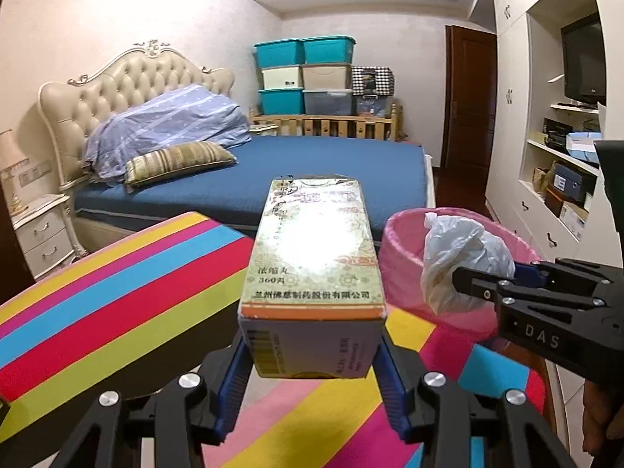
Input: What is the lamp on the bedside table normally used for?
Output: Providing light.
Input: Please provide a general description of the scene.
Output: The photograph shows a bedroom with a large bed, a bedside table, stacked storage containers and built-in shelving. In the foreground, a gripper is positioned around a small box with Chinese text, above a surface with colorful stripes. Another gripper at the right is near a crumpled white plastic bag and a pink bin.
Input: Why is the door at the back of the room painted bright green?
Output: The door is not bright green; it is dark brown.
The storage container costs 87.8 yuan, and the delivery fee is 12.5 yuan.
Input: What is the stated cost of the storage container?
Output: 87.8 yuan.
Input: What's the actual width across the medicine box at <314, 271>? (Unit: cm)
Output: About 4.8 centimeters.
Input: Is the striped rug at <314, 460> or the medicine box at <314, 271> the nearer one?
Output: The medicine box.
